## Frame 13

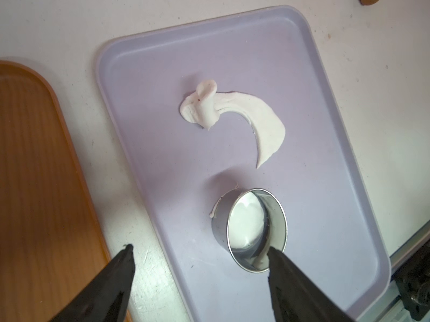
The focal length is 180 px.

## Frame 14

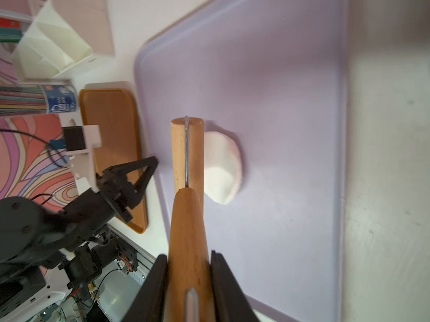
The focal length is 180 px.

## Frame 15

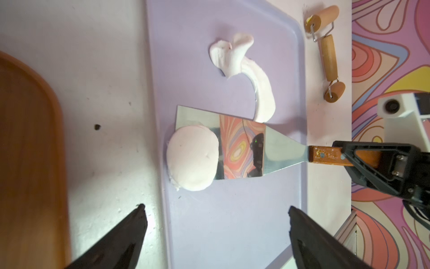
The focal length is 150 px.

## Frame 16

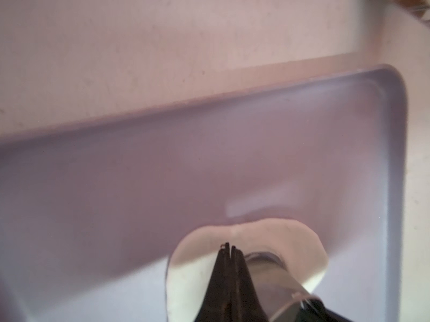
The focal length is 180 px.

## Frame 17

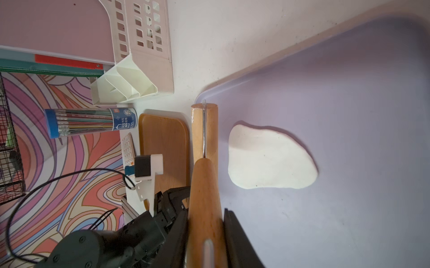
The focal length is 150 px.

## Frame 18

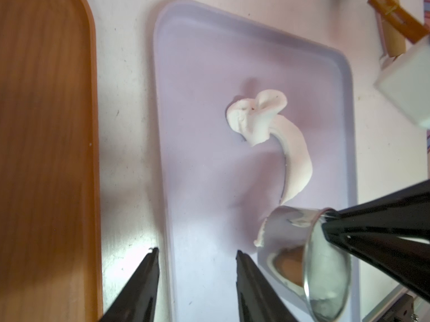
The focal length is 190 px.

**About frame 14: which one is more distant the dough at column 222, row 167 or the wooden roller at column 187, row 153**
The dough, by depth.

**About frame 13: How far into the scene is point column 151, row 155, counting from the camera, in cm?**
About 17 cm from the camera.

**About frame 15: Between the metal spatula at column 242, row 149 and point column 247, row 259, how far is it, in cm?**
It's about 15 cm.

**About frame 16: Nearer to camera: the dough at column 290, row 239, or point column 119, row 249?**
Closer: point column 119, row 249

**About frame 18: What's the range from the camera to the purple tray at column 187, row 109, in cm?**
Around 15 cm.

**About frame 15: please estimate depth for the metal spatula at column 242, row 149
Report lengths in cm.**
I'd estimate 20 cm.

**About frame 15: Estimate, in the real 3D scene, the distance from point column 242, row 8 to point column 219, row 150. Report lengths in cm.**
They're about 17 cm apart.

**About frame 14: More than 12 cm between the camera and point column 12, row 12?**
yes

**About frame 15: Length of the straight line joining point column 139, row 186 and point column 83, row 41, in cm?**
I get 11 cm.

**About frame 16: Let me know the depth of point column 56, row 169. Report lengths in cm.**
8 cm or so.

